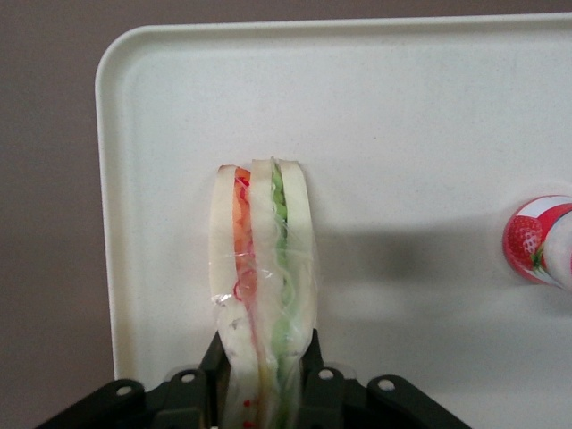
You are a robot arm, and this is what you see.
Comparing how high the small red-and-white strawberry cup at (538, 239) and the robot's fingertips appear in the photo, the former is higher.
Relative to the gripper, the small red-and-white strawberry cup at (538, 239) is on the right.
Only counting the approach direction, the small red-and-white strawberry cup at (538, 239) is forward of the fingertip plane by 1 cm.
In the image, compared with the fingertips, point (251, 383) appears lower.
